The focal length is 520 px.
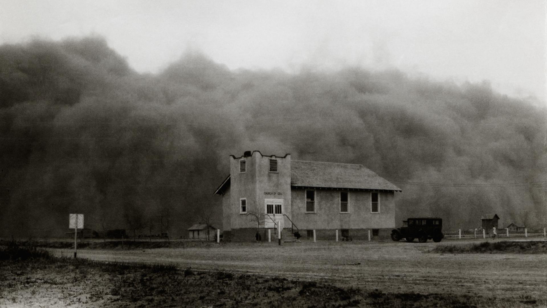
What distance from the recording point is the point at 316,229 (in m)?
42.2

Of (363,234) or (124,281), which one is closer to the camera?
(124,281)

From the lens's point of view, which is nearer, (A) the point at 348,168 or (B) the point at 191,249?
(B) the point at 191,249

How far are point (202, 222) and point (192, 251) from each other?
40700 mm

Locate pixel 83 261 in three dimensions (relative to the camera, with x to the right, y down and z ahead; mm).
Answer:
(-7132, 4050, 19547)

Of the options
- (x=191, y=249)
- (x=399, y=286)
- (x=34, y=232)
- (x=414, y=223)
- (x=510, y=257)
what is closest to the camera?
(x=399, y=286)

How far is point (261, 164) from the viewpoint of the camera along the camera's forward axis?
4009 cm

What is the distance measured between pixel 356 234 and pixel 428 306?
35.6m

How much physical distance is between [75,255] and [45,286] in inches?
380

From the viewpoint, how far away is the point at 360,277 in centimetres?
1311

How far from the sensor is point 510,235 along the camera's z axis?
51719mm

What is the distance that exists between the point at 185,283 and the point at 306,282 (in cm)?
303

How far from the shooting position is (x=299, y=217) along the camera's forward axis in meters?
41.5

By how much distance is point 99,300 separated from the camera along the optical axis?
36.1 ft

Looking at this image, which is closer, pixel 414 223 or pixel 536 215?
pixel 414 223

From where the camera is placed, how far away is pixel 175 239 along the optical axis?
61.3m

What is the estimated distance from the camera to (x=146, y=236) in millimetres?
63406

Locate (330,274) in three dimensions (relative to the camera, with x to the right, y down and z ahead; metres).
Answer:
(1.55, 3.25, 14.05)

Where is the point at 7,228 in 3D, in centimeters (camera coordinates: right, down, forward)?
(-3112, 869, 6097)

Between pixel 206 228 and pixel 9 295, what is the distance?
2139 inches

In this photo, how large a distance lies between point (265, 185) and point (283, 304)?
29998 millimetres

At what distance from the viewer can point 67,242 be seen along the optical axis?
44.7 metres

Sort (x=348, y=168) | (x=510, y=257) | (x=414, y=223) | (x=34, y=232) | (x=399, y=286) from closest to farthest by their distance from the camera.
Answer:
(x=399, y=286) → (x=510, y=257) → (x=414, y=223) → (x=348, y=168) → (x=34, y=232)
